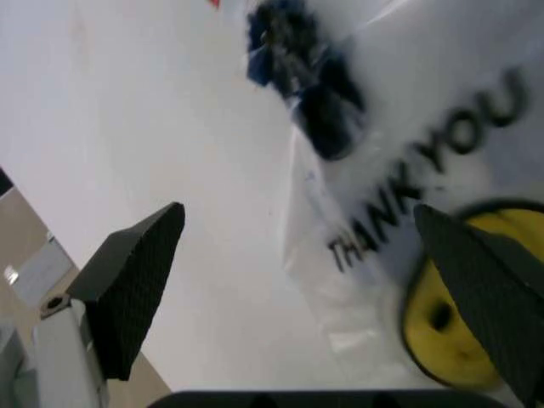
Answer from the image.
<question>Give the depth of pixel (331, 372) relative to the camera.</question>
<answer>about 0.351 metres</answer>
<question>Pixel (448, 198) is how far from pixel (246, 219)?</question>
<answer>about 0.208 metres</answer>
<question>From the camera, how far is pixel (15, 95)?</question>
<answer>about 0.562 metres</answer>
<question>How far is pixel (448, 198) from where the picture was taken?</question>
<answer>about 0.200 metres</answer>
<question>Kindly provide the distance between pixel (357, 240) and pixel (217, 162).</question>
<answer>about 0.176 metres</answer>
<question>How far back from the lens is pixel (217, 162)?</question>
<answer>about 0.324 metres</answer>
